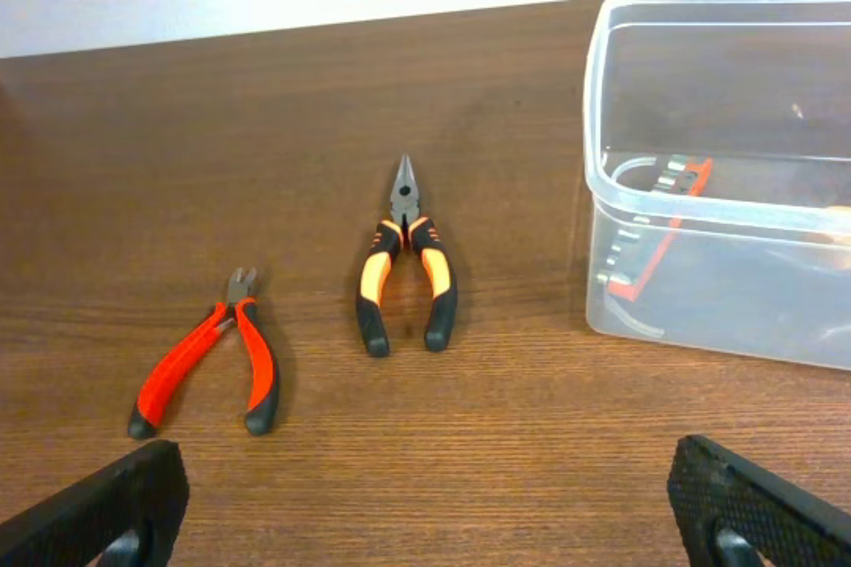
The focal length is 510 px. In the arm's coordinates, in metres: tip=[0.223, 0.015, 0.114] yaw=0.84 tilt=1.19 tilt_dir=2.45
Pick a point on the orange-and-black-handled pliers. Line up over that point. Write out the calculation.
Orange-and-black-handled pliers: at (238, 309)
Spot straight below the gripper: below the image
Gap right in the image: about -0.117 m
Gap up in the image: about 0.138 m
Image right, in the arm's axes = (cos(yaw), sin(yaw)) = (cos(0.84), sin(0.84)) = (0.667, 0.745)
Image up, in the arm's axes = (-sin(yaw), cos(yaw)) = (-0.745, 0.667)
Move = gap right * image right + gap up * image up = -0.117 * (0.667, 0.745) + 0.138 * (-0.745, 0.667) = (-0.181, 0.005) m
New position = tip + move = (0.223, 0.015) + (-0.181, 0.005) = (0.042, 0.020) m
Length of the move = sqrt((-0.181)^2 + 0.005^2) = 0.181 m
Lined up before moving (within 0.02 m)? 0.181 >= 0.02, so no
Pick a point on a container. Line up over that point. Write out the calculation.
Container: at (761, 100)
Spot straight below the gripper: below the image
Gap right in the image: about 0.195 m
Gap up in the image: about 0.254 m
Image right, in the arm's axes = (cos(yaw), sin(yaw)) = (cos(0.84), sin(0.84)) = (0.667, 0.745)
Image up, in the arm's axes = (-sin(yaw), cos(yaw)) = (-0.745, 0.667)
Move = gap right * image right + gap up * image up = 0.195 * (0.667, 0.745) + 0.254 * (-0.745, 0.667) = (-0.059, 0.315) m
New position = tip + move = (0.223, 0.015) + (-0.059, 0.315) = (0.164, 0.330) m
Length of the move = sqrt((-0.059)^2 + 0.315^2) = 0.320 m
Lined up before moving (within 0.02 m)? 0.320 >= 0.02, so no
